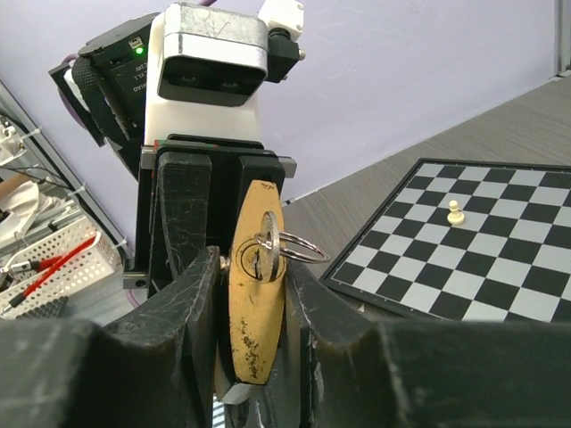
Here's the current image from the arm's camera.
How far from the camera would you say the surface at (111, 179) is?

751 mm.

In this picture, how far from the camera is the surface at (565, 102)?

708 mm.

Quick one: depth of the surface at (19, 277)?

883 mm.

How much larger is the depth of the surface at (469, 83) than that of the surface at (470, 289)?

374 mm.

The surface at (393, 108) nearer to the lens than the surface at (103, 385)? Reply YES or NO.

NO.

